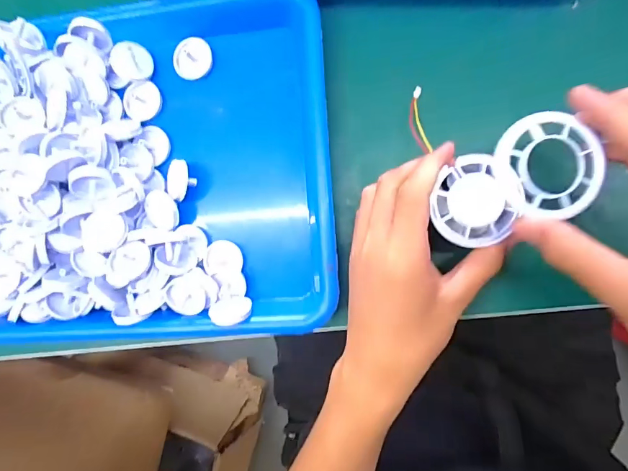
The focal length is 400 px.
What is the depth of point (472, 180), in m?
0.242
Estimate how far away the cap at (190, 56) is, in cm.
31.8
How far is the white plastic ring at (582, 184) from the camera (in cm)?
21.2
